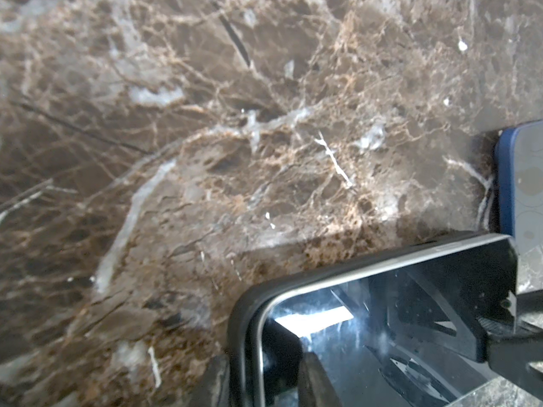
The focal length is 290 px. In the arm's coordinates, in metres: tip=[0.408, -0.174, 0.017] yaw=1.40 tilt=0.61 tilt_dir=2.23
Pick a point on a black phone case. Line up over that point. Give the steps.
Black phone case: pixel (237, 319)
Going straight down, the gripper lands at: (260, 373)
Offset right in the picture ≈ -0.007 m
Offset up in the picture ≈ 0.017 m
Picture right, in the arm's axes = (cos(yaw), sin(yaw)) = (cos(1.40), sin(1.40)) = (0.170, 0.985)
Picture up, in the arm's axes = (-sin(yaw), cos(yaw)) = (-0.985, 0.170)
Move = offset right × picture right + offset up × picture up = -0.007 × (0.170, 0.985) + 0.017 × (-0.985, 0.170) = (-0.018, -0.004) m
Goal = tip + move = (0.408, -0.174) + (-0.018, -0.004) = (0.390, -0.178) m
Distance to move = √((-0.018)² + (-0.004)²) = 0.018 m
Lined up before moving (within 0.02 m)? 0.018 < 0.02, so yes
